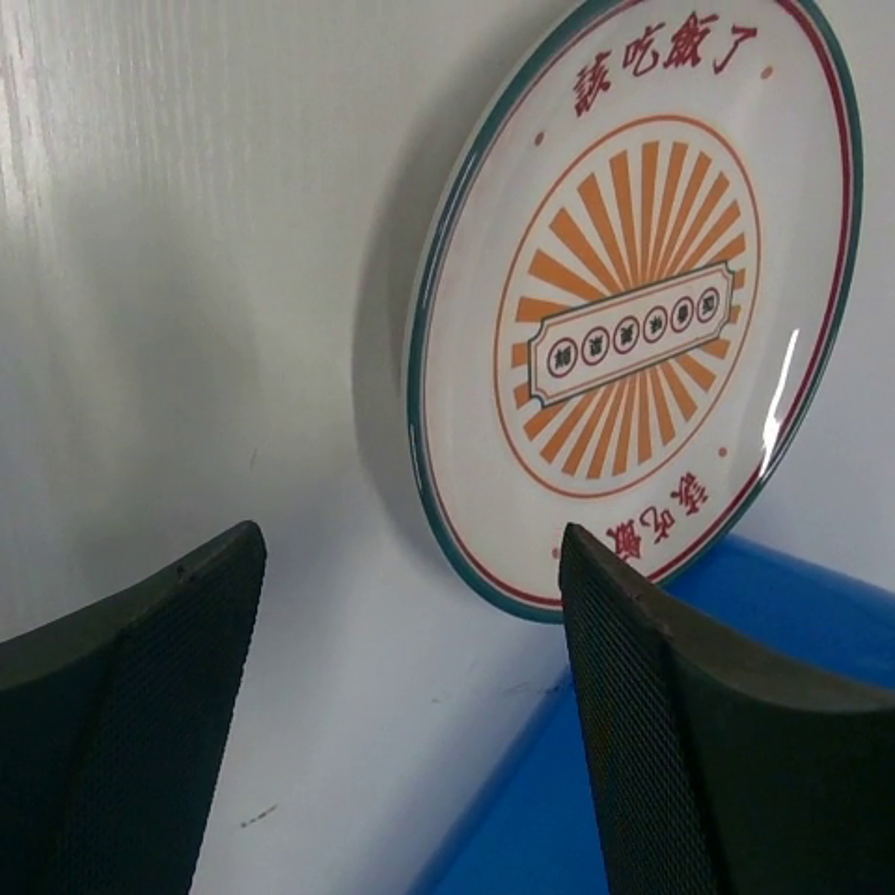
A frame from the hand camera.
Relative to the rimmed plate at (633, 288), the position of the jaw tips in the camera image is lower.
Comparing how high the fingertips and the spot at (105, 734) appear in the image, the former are higher.
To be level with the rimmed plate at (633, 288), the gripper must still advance 10.3 cm.
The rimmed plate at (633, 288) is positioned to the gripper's right.
